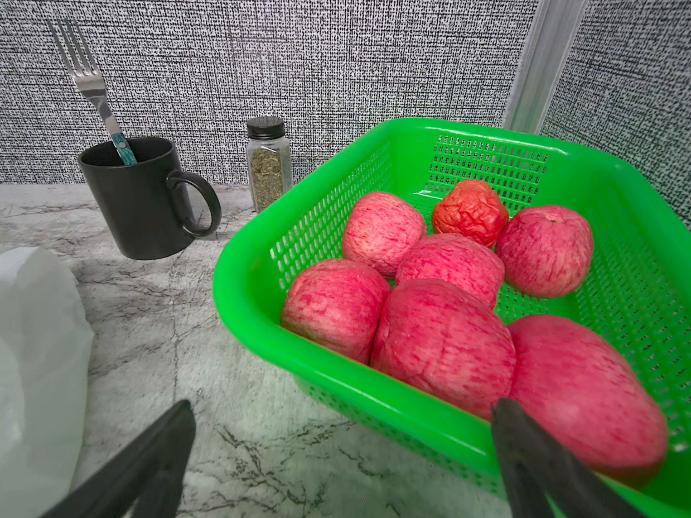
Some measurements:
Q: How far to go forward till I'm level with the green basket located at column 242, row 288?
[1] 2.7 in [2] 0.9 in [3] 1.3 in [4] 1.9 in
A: [1] 2.7 in
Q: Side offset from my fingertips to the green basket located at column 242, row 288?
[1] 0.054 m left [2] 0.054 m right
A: [1] 0.054 m left
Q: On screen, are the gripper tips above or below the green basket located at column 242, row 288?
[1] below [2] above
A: [1] below
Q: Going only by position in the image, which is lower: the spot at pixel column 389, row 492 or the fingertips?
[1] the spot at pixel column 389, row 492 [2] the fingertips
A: [1] the spot at pixel column 389, row 492
